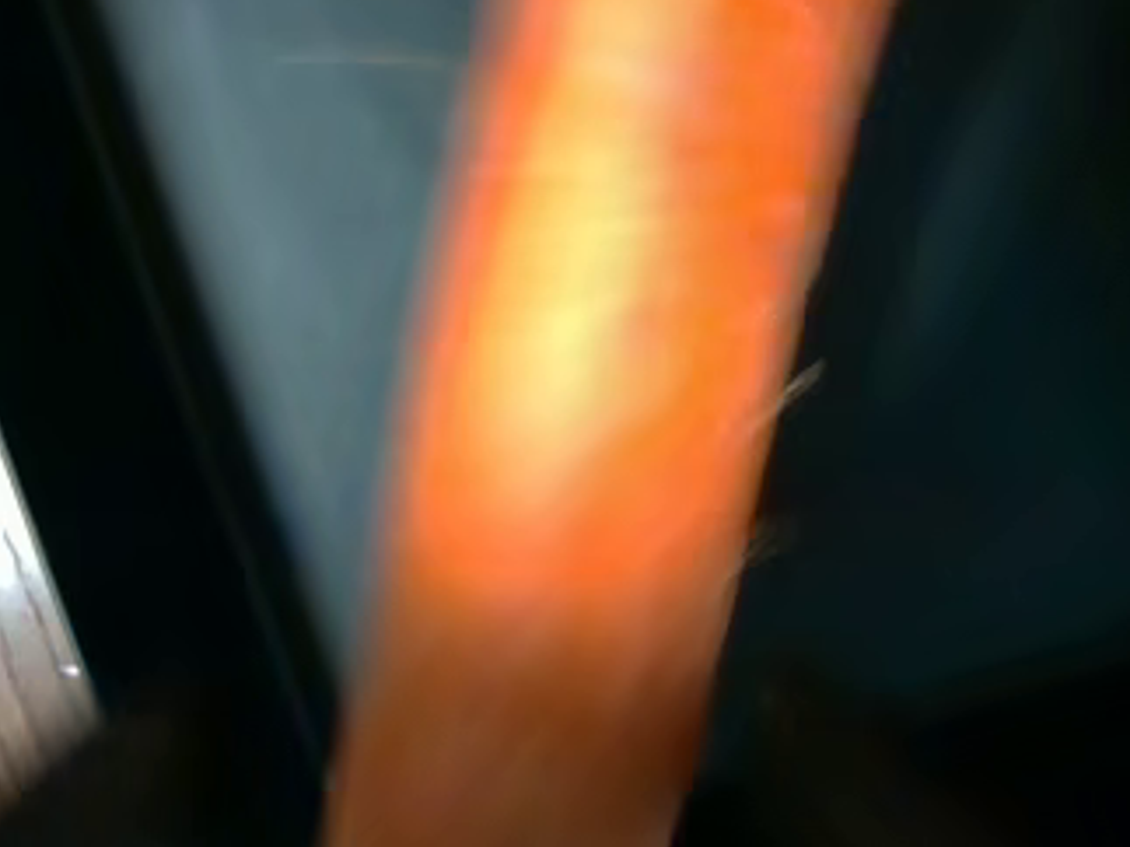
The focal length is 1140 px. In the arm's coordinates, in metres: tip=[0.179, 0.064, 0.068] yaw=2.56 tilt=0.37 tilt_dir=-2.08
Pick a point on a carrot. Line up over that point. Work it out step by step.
Carrot: pixel (533, 663)
Going straight down, the gripper lands at: (465, 704)
Error right in the image ~ 0.005 m
Error up in the image ~ 0.007 m
Image right, in the arm's axes = (cos(yaw), sin(yaw)) = (cos(2.56), sin(2.56)) = (-0.836, 0.549)
Image up, in the arm's axes = (-sin(yaw), cos(yaw)) = (-0.549, -0.836)
Move = error right * image right + error up * image up = 0.005 * (-0.836, 0.549) + 0.007 * (-0.549, -0.836) = (-0.008, -0.003) m
Goal = tip + move = (0.179, 0.064) + (-0.008, -0.003) = (0.171, 0.061) m
Distance to move = sqrt((-0.008)**2 + (-0.003)**2) = 0.009 m
Already lined up (within 0.02 m)? 0.009 < 0.02, so yes
